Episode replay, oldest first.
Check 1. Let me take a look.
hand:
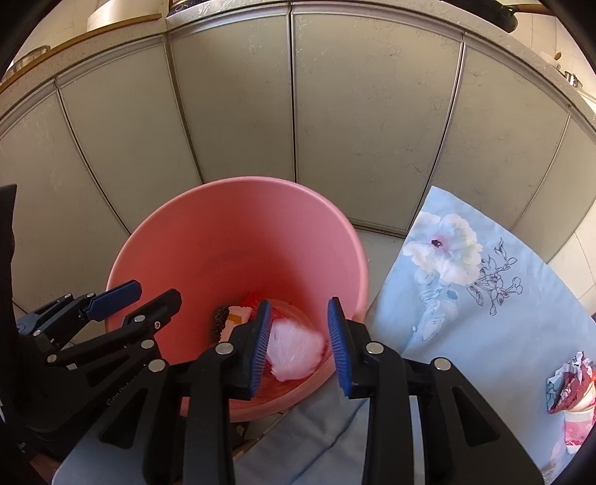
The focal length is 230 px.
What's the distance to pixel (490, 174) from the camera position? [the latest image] approximately 46 centimeters
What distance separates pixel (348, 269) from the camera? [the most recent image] approximately 18 centimeters
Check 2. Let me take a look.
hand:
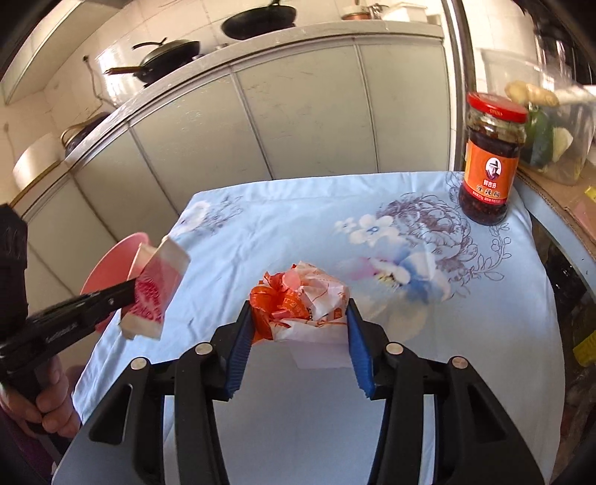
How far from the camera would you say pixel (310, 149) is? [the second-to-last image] approximately 61 centimeters
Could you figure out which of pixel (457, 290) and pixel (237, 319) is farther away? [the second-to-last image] pixel (237, 319)
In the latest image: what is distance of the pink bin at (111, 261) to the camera approximately 38 centimeters
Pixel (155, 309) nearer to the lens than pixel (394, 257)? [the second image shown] yes
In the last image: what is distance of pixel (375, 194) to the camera approximately 27 centimeters
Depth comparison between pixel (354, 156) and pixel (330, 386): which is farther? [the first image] pixel (354, 156)
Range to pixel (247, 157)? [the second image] approximately 72 centimeters
